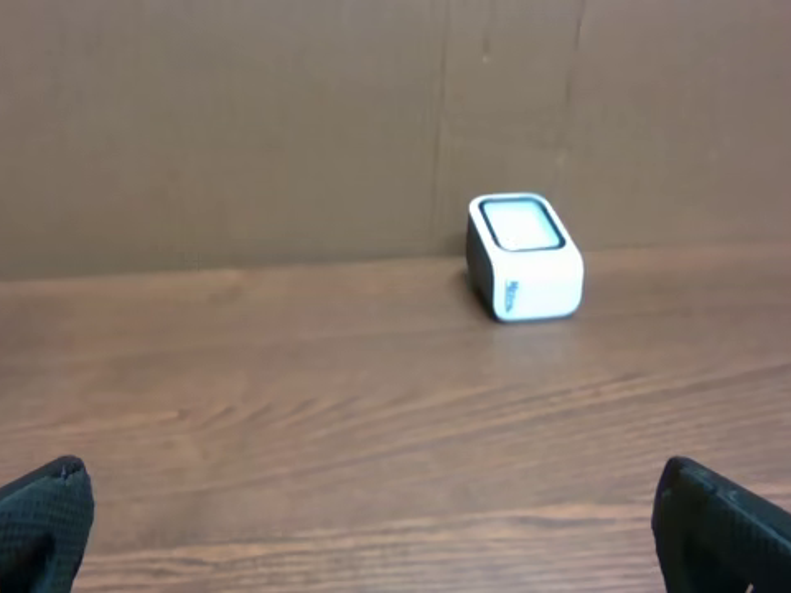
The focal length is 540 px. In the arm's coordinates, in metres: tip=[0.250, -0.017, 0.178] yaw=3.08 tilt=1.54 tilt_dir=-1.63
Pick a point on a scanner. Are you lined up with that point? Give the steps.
Scanner: pixel (524, 256)
Spot straight below the gripper: below the image
Offset right in the image ≈ 0.151 m
Offset up in the image ≈ 0.394 m
Image right, in the arm's axes = (cos(yaw), sin(yaw)) = (cos(3.08), sin(3.08)) = (-0.998, 0.062)
Image up, in the arm's axes = (-sin(yaw), cos(yaw)) = (-0.062, -0.998)
Move = offset right × image right + offset up × image up = 0.151 × (-0.998, 0.062) + 0.394 × (-0.062, -0.998) = (-0.175, -0.384) m
Goal = tip + move = (0.250, -0.017) + (-0.175, -0.384) = (0.075, -0.401) m
Length of the move = √((-0.175)² + (-0.384)²) = 0.422 m
Lined up (within 0.02 m)? 0.422 ≥ 0.02, so no
